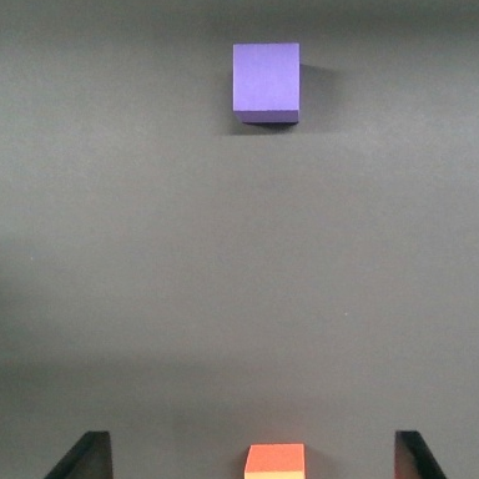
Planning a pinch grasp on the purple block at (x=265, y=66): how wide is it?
6.1 cm.

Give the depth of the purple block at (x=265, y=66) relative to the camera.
44.9 cm.

